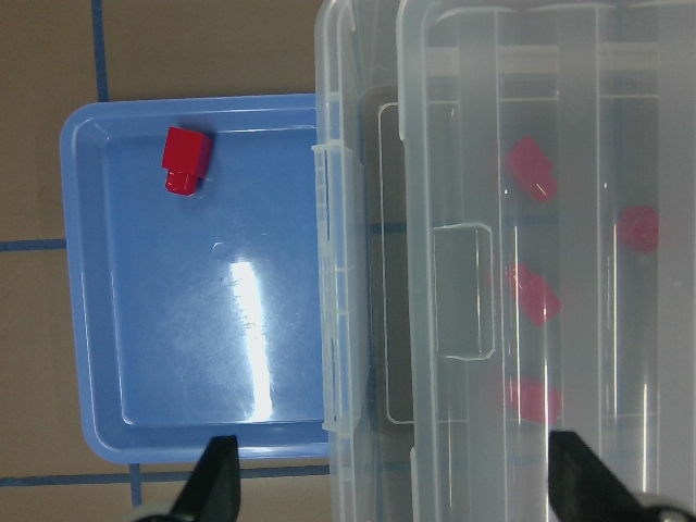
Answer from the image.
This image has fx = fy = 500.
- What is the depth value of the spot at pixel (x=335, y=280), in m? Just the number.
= 0.316
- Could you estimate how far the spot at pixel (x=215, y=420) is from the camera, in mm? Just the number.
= 499
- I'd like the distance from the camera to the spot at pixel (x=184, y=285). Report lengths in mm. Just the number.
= 489
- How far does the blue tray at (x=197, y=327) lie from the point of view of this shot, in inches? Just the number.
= 19.4
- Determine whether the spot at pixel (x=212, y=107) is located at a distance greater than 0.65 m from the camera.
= No
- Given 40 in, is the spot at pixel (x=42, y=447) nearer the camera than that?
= Yes
